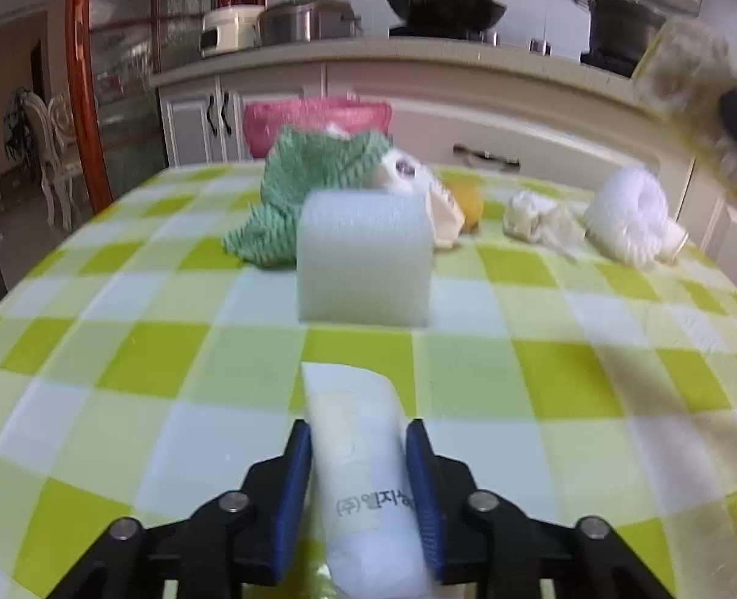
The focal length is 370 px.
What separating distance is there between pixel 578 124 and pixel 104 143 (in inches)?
57.96

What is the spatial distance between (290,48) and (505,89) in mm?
471

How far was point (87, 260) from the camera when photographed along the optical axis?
27.3cm

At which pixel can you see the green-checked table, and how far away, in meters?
(117,365), 0.172 meters

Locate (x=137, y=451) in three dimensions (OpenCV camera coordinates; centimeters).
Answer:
(-10.1, 6.4, 13.1)

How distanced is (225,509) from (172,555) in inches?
0.67

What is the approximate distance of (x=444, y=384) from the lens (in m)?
0.171

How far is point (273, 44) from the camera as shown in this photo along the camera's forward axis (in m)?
0.959

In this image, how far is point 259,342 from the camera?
191 millimetres

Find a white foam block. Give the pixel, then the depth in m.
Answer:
(364, 256), 0.184 m

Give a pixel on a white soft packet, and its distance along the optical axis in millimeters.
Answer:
(361,486), 99 millimeters

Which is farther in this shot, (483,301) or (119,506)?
(483,301)

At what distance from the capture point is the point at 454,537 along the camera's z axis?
0.219 ft

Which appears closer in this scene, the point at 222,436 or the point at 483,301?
the point at 222,436

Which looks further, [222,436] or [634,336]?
[634,336]

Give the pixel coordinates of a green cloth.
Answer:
(299, 195)

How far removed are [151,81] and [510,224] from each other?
1323mm

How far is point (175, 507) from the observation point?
11.3cm

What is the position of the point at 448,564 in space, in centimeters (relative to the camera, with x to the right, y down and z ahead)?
(1.7, 5.2, 6.0)

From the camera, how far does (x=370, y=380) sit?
0.447 feet

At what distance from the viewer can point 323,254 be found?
0.595ft
